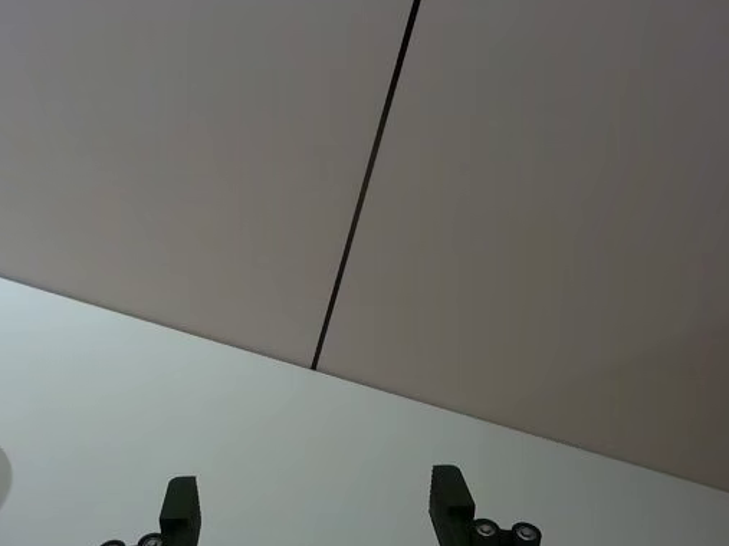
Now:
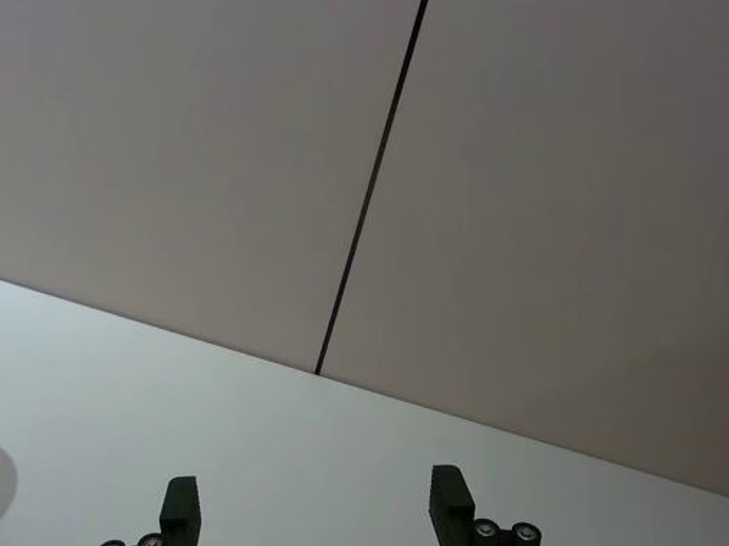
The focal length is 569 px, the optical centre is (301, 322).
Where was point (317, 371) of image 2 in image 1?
[313, 366]
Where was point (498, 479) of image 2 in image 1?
[495, 474]
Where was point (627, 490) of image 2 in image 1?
[624, 485]
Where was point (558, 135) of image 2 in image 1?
[557, 129]
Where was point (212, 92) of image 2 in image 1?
[208, 84]
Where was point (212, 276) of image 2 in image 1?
[208, 271]
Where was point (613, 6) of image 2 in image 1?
out of view
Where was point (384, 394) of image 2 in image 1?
[381, 389]
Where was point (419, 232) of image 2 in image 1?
[417, 226]
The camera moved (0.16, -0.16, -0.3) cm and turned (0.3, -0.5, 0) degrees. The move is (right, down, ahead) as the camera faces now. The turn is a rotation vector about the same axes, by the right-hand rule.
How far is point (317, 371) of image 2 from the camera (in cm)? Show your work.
Same point in image 1: (313, 366)
Lens distortion: small
With the camera's turn undone = (313, 366) rotated by (-0.3, 0.5, 0) degrees = (318, 369)
Shift in y = 369 - 371 = -2 px, too small to triangulate
Depth ≈ 49.4 cm
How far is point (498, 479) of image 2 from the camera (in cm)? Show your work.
Same point in image 1: (495, 474)
Lens distortion: small
With the camera's turn undone = (495, 474) rotated by (-0.3, 0.5, 0) degrees = (501, 478)
Shift in x = 501 - 498 = 3 px, too small to triangulate
Depth ≈ 43.8 cm
